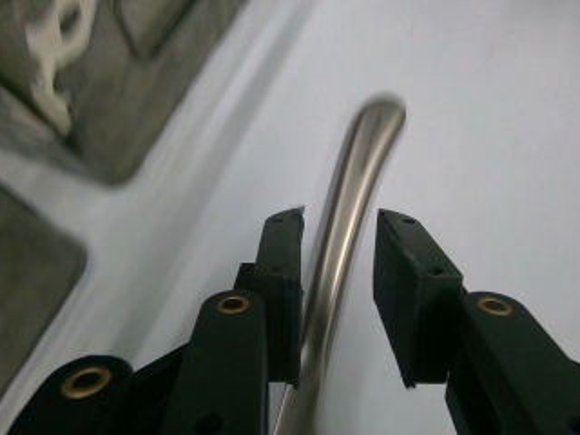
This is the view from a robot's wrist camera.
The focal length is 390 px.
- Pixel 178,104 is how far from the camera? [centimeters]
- ~16.5 centimeters
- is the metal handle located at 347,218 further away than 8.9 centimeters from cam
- yes
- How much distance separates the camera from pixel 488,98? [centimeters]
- ~17.0 centimeters
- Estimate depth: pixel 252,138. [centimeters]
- ~16.2 centimeters
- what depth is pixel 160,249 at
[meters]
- ~0.144 meters
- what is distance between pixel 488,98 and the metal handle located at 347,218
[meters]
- ~0.088 meters
